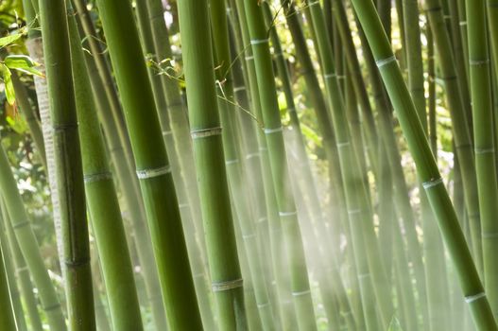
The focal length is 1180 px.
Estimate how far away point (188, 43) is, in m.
3.003
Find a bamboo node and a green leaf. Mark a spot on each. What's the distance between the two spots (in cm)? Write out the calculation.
Bamboo node: pixel (153, 172), depth ≈ 287.6 cm
Green leaf: pixel (22, 64), depth ≈ 312.3 cm
Offset across the image ≈ 46.6 cm
Depth offset = 312.3 - 287.6 = 24.7 cm
Straight-line distance = sqrt(offset across the image^2 + depth offset^2) = sqrt(46.6^2 + 24.7^2) = 52.7 cm
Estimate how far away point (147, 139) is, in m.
2.853
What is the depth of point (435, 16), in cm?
437.9
